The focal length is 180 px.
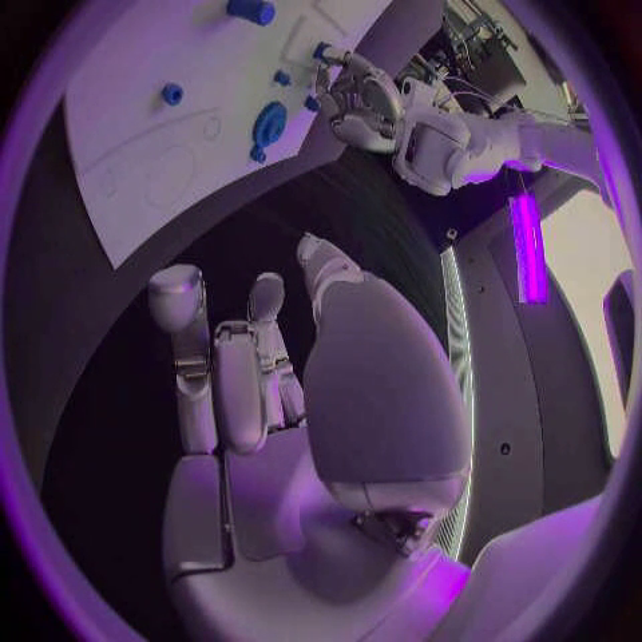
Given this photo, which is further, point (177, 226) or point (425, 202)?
point (425, 202)

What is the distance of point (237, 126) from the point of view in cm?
16.4

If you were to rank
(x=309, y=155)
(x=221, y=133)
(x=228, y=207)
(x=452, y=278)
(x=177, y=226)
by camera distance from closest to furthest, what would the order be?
1. (x=221, y=133)
2. (x=177, y=226)
3. (x=228, y=207)
4. (x=309, y=155)
5. (x=452, y=278)

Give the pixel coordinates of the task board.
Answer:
[134,149]

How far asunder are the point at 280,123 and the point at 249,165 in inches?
3.07

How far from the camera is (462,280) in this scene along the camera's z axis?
1.76 m

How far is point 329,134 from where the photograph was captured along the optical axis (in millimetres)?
411

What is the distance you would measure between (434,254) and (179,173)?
2.83 metres

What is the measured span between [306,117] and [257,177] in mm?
139

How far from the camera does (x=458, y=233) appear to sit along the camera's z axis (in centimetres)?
210.5

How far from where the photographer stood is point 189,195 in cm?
17.8

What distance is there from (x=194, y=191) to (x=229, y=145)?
0.07m

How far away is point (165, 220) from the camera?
163 mm

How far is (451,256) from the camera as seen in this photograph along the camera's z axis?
84.29 inches

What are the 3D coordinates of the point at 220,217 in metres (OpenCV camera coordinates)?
(-0.177, -0.153, 0.288)

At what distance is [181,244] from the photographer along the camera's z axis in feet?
0.77

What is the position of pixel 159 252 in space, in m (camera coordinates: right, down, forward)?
(-0.224, -0.079, 0.196)

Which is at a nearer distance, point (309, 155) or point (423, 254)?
point (309, 155)
